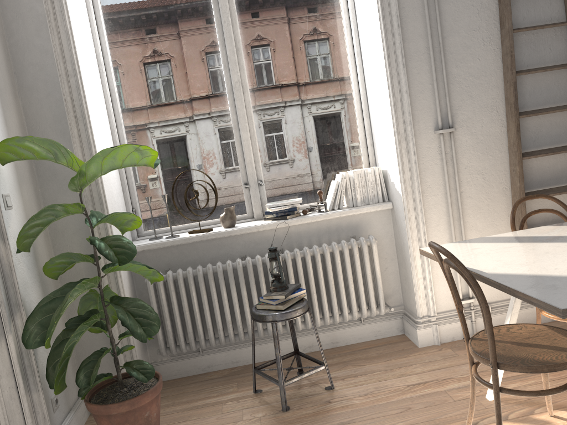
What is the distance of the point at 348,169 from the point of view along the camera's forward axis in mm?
3555

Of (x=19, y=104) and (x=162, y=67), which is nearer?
(x=19, y=104)

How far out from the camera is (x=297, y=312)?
2.69m

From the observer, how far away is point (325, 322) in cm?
323

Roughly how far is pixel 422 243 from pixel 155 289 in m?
1.73

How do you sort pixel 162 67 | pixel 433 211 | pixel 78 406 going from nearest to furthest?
pixel 78 406 < pixel 433 211 < pixel 162 67

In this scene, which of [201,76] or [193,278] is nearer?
[193,278]

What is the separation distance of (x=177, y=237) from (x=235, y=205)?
19.7 inches

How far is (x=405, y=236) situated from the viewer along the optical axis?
316 cm

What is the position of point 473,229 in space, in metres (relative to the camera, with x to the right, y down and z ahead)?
(1.22, 0.09, 3.16)

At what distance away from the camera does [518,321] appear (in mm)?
3240

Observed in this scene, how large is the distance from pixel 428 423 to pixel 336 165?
1844mm

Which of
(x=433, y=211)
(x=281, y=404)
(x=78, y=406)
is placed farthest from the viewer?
(x=433, y=211)

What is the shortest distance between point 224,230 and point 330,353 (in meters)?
1.10

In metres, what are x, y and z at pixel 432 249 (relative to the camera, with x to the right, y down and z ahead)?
(0.63, 0.14, 2.08)

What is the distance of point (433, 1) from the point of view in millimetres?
2992

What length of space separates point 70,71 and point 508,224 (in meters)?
2.85

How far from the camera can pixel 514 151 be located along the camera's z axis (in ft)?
10.0

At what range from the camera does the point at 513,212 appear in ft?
8.94

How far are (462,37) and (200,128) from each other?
70.5 inches

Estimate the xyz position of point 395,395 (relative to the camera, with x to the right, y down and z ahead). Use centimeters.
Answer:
(60, 96, 263)

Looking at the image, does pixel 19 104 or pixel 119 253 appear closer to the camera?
pixel 119 253

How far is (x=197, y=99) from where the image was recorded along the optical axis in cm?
339
